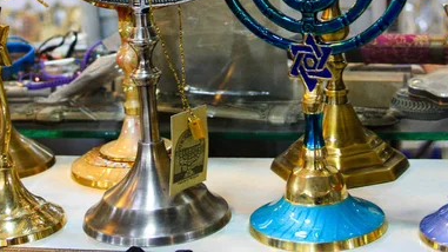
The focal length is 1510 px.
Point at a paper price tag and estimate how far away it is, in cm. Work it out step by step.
Location: (188, 152)
Opposite edges: (182, 190), (194, 108)
Size in pixels = √((194 − 182)² + (190 − 108)²) = 83 px
Actual size ≈ 5.8 cm
Distance from the camera = focal length × actual size / size in pixels = 1510 × 5.8 / 83 = 105.5 cm
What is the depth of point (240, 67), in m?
1.319
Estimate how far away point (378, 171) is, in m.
1.159
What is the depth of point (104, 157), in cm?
122.0
